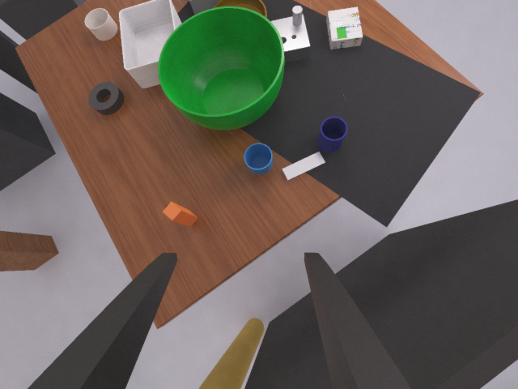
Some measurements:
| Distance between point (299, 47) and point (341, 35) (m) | 0.086 |
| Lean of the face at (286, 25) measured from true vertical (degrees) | 90 |
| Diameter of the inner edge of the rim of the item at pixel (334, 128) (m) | 0.038 |
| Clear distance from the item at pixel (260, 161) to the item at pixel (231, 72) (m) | 0.036 |
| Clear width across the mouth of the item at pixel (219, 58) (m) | 0.201 |
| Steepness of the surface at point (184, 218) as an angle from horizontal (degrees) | 90 |
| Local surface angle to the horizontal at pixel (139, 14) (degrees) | 90 |
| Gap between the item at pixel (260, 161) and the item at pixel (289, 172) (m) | 0.019 |
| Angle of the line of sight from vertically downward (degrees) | 16 |
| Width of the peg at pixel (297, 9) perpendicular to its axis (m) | 0.018 |
